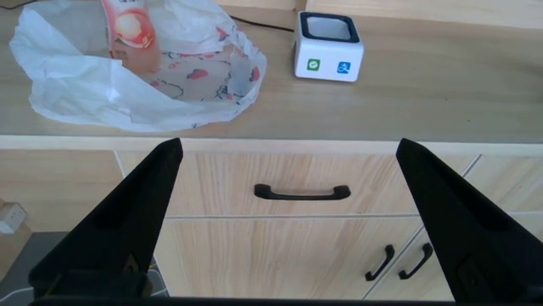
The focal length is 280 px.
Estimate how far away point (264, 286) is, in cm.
58.9
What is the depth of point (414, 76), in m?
0.468
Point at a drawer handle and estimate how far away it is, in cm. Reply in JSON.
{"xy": [302, 197], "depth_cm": 36.3}
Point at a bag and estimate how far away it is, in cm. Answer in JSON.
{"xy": [135, 85], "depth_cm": 23.4}
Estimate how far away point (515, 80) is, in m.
0.497
